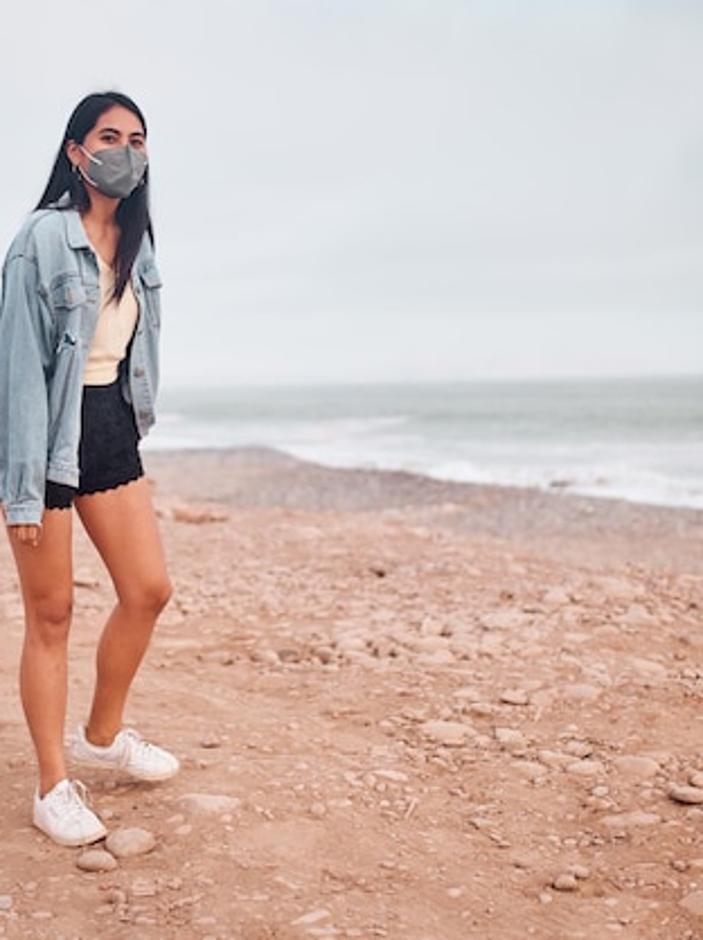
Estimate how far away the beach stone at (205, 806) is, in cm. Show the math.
Opposite edges: (178, 802), (239, 806)
Real size ≈ 22.9 cm
Apparent size = √((239 - 178)² + (806 - 802)²) = 61 px
Focal length ≈ 880 px
Distance = focal length · real size / apparent size = 880 · 22.9 / 61 = 330.4 cm
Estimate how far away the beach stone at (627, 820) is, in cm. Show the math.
Opposite edges: (601, 824), (660, 817)
Real size ≈ 21.3 cm
Apparent size = √((660 - 601)² + (824 - 817)²) = 59 px
Distance = focal length · real size / apparent size = 880 · 21.3 / 59 = 317.7 cm
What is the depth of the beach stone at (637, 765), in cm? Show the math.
Opposite edges: (614, 765), (661, 768)
Real size ≈ 19.0 cm
Apparent size = √((661 - 614)² + (768 - 765)²) = 47 px
Distance = focal length · real size / apparent size = 880 · 19.0 / 47 = 355.7 cm
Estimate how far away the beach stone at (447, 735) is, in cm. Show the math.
Opposite edges: (418, 729), (477, 736)
Real size ≈ 27.2 cm
Apparent size = √((477 - 418)² + (736 - 729)²) = 59 px
Distance = focal length · real size / apparent size = 880 · 27.2 / 59 = 405.7 cm
